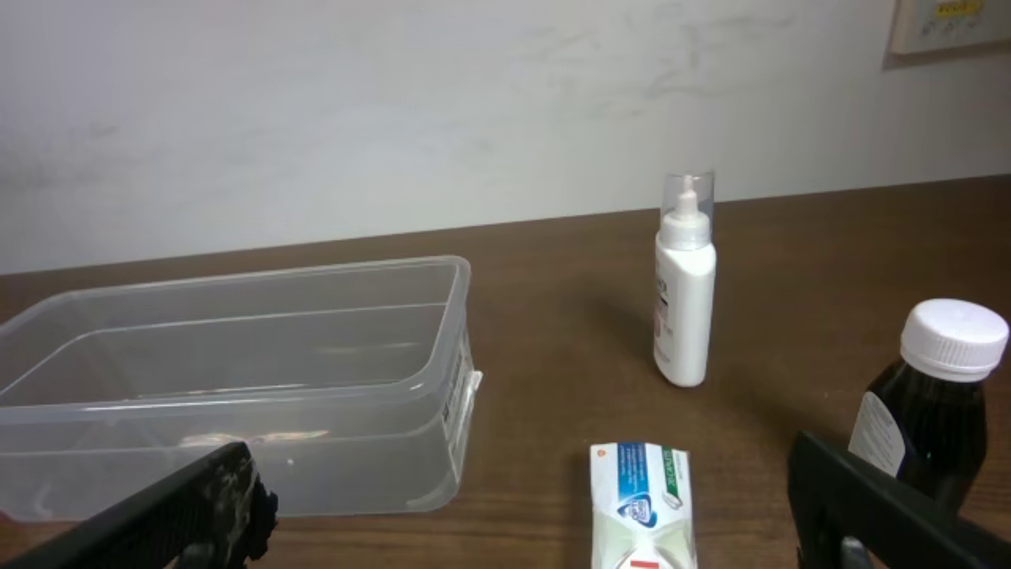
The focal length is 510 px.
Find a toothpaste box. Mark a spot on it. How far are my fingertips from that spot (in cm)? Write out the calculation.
Where the fingertips would meet: pixel (500, 471), depth ≈ 9.5 cm
Toothpaste box: pixel (640, 481), depth ≈ 24.7 cm
Ahead = object depth − fingertip depth = 24.7 − 9.5 = 15.2 cm
Right of the fingertips ≈ 6.8 cm
Down from the fingertips ≈ 6.1 cm
Total distance = √(ahead² + right² + down²) = √(15.2² + 6.8² + 6.1²) = 17.7 cm
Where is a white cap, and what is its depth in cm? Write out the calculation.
Location: (956, 331)
Edge pixels: (940, 379), (966, 302)
Size in the image = √((966 − 940)² + (379 − 302)²) = 81 px
Actual size ≈ 3.2 cm
Distance = focal length × actual size ÷ size in the image = 510 × 3.2 ÷ 81 = 20.1 cm
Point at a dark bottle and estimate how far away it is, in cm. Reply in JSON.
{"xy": [921, 419], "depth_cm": 21.0}
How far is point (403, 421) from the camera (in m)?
0.246
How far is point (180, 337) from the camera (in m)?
0.386
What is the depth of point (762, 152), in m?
0.565
